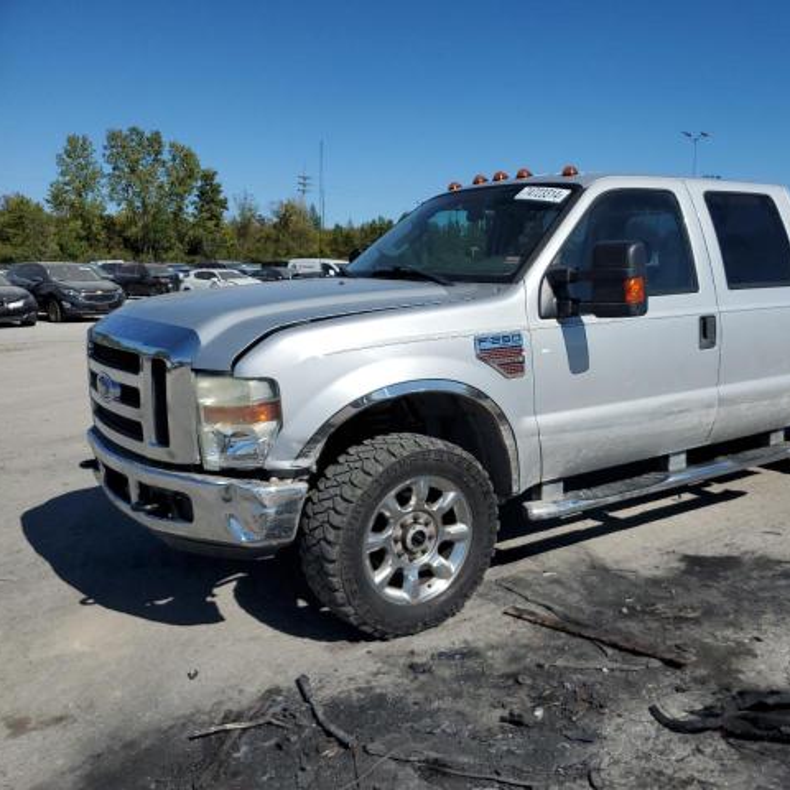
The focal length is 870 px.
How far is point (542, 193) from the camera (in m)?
4.562
